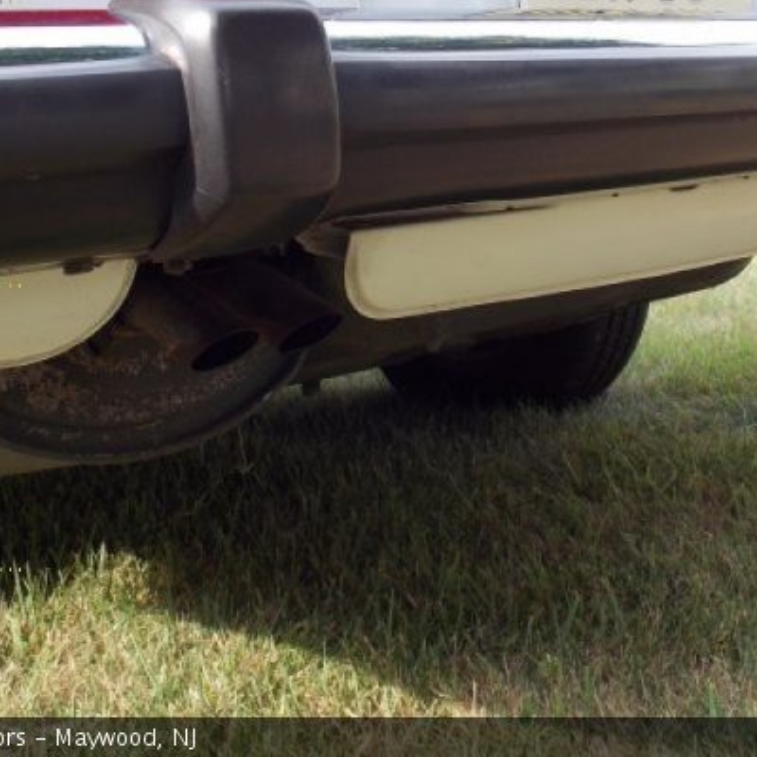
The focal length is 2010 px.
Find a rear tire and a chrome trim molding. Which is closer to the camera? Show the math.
Rear tire: at (528, 366), depth ≈ 288.9 cm
Chrome trim molding: at (381, 40), depth ≈ 168.2 cm
Depths: 168.2 < 288.9
Closer: chrome trim molding
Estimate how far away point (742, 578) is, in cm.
217.4
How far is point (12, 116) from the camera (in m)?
1.513
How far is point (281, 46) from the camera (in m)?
1.578
